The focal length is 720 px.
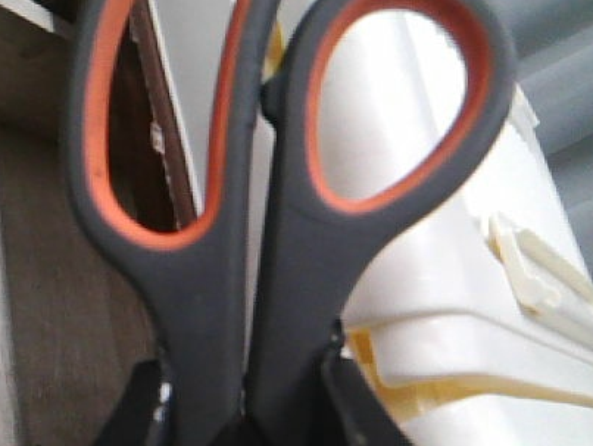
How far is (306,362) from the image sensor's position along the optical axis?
111mm

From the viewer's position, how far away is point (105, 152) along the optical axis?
0.374 ft

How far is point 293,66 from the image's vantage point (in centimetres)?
11.0

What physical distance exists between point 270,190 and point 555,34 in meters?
0.736

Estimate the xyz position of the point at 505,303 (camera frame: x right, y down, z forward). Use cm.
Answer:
(5.4, 2.1, 19.6)

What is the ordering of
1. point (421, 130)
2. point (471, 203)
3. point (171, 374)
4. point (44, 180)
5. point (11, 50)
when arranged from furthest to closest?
point (44, 180) > point (11, 50) > point (471, 203) > point (421, 130) > point (171, 374)

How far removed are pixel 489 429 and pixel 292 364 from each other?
6.5 cm

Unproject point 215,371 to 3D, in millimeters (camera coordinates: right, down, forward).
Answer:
(-12, 22, 108)

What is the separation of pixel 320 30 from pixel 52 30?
0.148 meters

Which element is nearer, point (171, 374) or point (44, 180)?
point (171, 374)

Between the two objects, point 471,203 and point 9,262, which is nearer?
point 471,203

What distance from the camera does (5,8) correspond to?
0.215 m

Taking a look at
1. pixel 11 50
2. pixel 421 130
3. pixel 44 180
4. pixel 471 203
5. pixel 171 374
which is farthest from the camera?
pixel 44 180

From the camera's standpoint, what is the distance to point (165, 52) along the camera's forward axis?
212mm

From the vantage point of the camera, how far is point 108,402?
0.255 m

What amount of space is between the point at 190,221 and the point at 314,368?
8.3 cm

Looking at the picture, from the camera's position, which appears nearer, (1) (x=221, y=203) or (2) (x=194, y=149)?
(1) (x=221, y=203)

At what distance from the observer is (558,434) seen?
18.3 cm

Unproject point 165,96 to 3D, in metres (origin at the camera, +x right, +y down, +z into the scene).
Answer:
(-0.037, -0.036, 0.203)

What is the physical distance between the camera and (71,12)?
0.773 ft

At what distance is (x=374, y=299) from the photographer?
0.166 meters

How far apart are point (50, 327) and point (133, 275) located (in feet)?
0.511

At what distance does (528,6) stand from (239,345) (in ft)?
2.430
